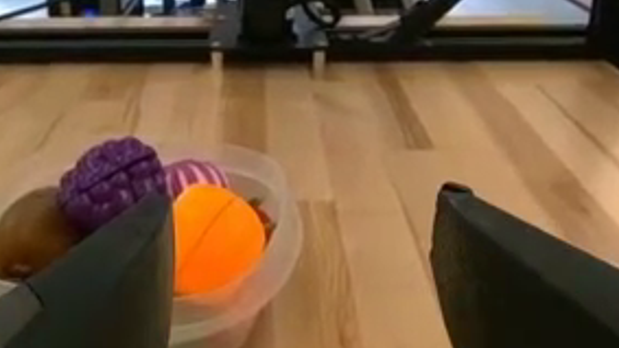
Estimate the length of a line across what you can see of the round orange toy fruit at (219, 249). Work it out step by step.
Real size ≈ 4.4 cm
Edges: (218, 186), (221, 285)
Size in the image = √((221 − 218)² + (285 − 186)²) = 99 px
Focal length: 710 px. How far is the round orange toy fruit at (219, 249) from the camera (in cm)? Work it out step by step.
Depth = focal length × real size / size in the image = 710 × 4.4 / 99 = 31.6 cm
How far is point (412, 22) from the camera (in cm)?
76.2
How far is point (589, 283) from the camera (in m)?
0.073
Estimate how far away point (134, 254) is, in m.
0.082
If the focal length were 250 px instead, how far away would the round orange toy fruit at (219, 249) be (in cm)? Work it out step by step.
Depth = focal length × real size / size in the image = 250 × 4.4 / 99 = 11.1 cm
